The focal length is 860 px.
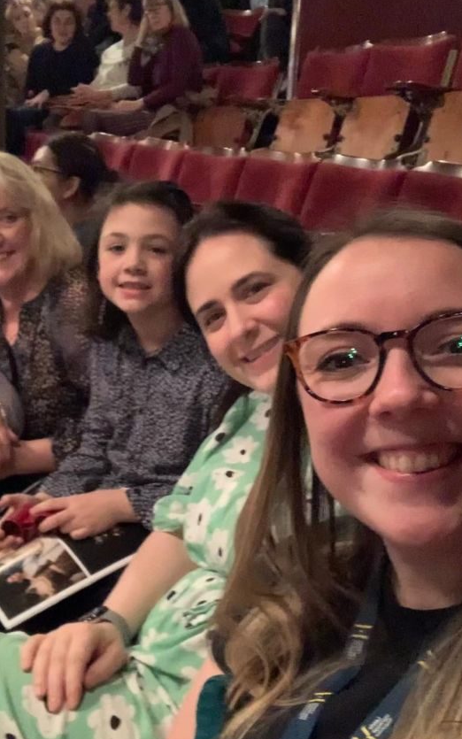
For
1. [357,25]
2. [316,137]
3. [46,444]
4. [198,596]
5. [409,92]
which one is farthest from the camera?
[357,25]

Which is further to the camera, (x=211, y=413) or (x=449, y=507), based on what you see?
(x=211, y=413)

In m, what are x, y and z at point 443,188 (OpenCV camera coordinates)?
(0.50, -0.43, 2.05)

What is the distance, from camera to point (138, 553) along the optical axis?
1.11 metres

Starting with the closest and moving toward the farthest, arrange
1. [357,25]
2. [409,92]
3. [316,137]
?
[409,92] < [316,137] < [357,25]

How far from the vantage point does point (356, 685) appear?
61 cm

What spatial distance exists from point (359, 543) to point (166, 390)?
594 mm

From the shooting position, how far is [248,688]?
2.21 ft

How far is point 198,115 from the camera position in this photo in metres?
4.18

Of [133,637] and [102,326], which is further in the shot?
[102,326]

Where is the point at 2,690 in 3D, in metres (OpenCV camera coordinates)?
(-0.25, 0.36, 0.95)

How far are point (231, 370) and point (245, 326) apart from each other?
0.22 ft

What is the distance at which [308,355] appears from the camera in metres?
0.60

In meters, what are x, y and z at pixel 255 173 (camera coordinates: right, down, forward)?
(0.08, -0.66, 2.93)

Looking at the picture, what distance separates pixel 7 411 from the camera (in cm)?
153

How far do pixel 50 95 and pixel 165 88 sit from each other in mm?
985

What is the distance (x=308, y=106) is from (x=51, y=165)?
1.80 metres

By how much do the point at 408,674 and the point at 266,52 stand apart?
461cm

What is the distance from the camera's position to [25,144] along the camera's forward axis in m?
4.66

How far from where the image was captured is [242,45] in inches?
197

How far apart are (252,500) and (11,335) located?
0.98m

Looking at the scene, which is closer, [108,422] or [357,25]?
[108,422]

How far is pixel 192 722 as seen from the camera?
0.71 metres
